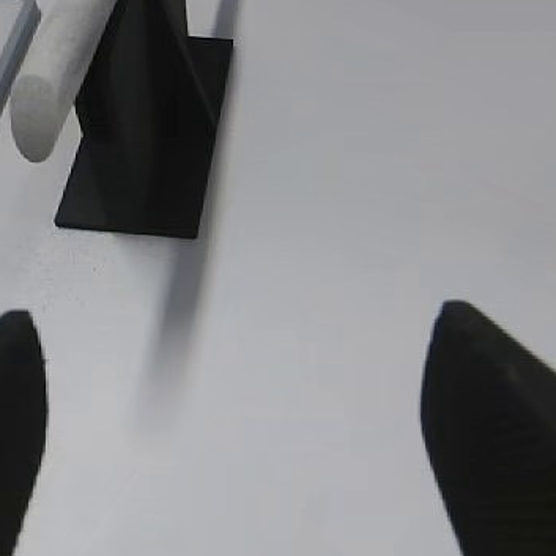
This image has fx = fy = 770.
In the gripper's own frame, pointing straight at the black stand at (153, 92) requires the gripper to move down.
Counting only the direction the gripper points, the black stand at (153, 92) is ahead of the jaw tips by 11.6 inches.
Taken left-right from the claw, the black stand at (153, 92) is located 1.5 inches to the left.
